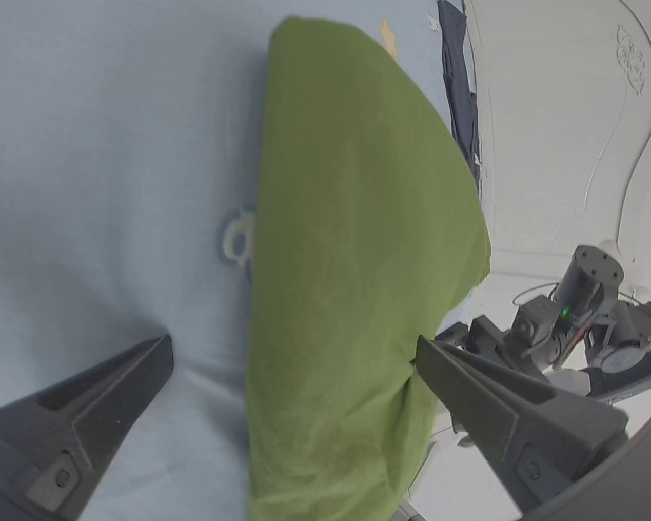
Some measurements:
viewer distance to point x=163, y=190: 68mm.
Euclidean point x=155, y=71–point x=158, y=432: 121mm.
point x=155, y=71 camera distance: 56mm.
true distance point x=134, y=277 to point x=163, y=190: 27mm.
range to point x=158, y=432: 77mm.
